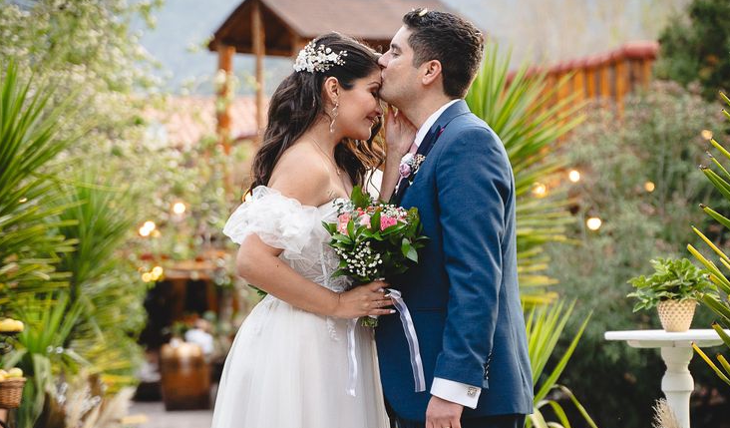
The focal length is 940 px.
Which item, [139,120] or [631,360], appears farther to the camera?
[139,120]

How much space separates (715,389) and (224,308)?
1026cm

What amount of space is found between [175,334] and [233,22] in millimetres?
5389

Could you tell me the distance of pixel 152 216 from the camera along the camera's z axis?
11.1 metres

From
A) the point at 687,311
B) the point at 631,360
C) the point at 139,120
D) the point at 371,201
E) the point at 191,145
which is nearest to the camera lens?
the point at 371,201

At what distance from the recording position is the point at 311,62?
3.06 metres

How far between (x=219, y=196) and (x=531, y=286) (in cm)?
560

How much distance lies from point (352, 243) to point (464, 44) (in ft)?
2.21

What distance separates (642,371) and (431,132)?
518 centimetres

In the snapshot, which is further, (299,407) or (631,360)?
(631,360)

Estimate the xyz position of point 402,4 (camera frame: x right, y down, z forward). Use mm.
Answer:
(684, -3833, 17179)

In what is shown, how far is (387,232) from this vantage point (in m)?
2.51

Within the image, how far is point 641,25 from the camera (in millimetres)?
23009

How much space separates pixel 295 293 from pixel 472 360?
25.5 inches

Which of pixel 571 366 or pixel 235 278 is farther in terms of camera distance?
pixel 235 278

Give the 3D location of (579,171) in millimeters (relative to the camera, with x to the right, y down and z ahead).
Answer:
(1988, -396, 8676)

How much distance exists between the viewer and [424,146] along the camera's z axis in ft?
8.87

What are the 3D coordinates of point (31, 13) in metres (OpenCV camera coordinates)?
(-2.91, -1.75, 8.27)

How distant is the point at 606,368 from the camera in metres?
7.38

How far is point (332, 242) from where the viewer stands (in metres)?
2.66

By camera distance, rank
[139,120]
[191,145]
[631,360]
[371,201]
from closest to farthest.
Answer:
1. [371,201]
2. [631,360]
3. [139,120]
4. [191,145]

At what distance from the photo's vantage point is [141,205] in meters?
9.80

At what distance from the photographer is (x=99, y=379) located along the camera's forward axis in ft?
27.1
